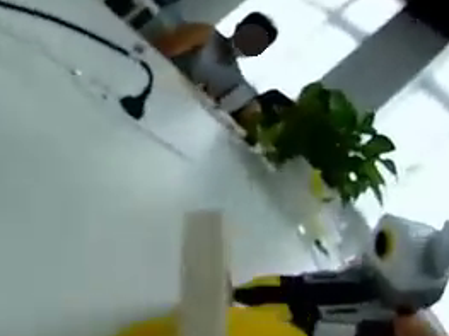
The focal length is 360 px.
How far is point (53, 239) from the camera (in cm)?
18.1
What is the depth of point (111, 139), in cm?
34.7
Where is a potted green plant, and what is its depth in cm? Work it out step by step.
Location: (321, 130)
Endpoints: (316, 169), (352, 103)
Apparent span = √((352 − 316)² + (169 − 103)²) = 75 px
Real span ≈ 20.9 cm
Depth = focal length × real span / apparent span = 360 × 20.9 / 75 = 100.3 cm
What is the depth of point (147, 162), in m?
0.383
